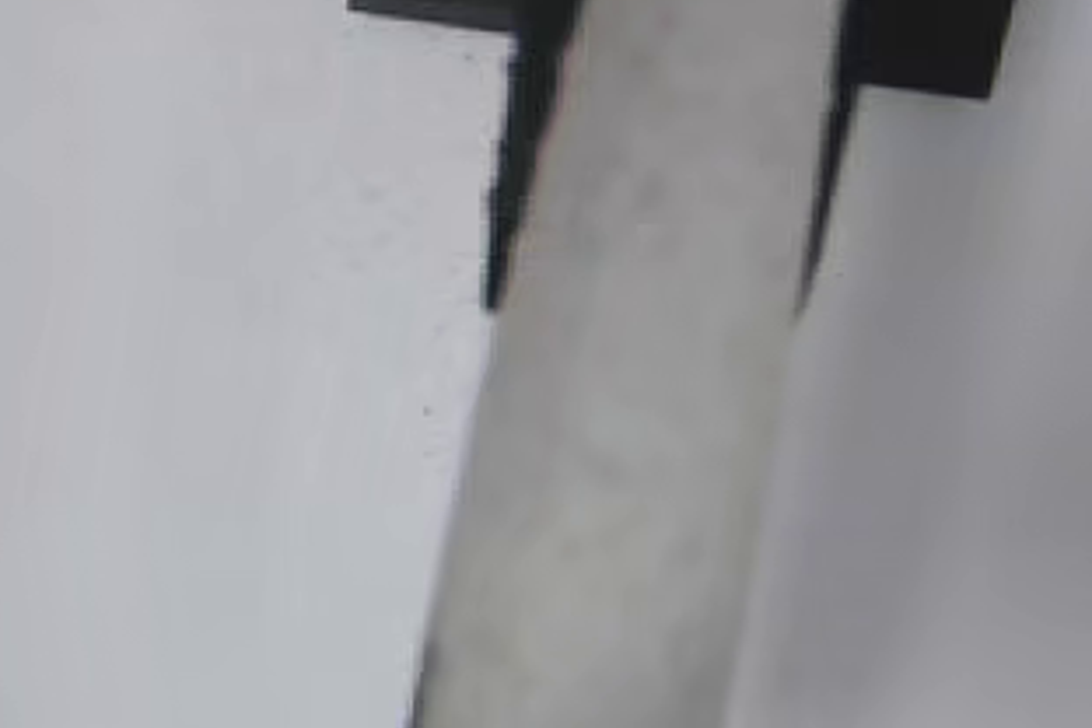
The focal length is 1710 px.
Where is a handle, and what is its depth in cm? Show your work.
Position in the image: (607, 638)
Opposite edges: (428, 644), (727, 700)
Apparent span = sqrt((727 - 428)**2 + (700 - 644)**2) = 304 px
Actual span ~ 1.6 cm
Distance from the camera = focal length * actual span / apparent span = 1710 * 1.6 / 304 = 9.0 cm
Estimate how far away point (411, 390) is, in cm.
23.5
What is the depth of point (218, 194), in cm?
22.6
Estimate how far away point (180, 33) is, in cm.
21.7
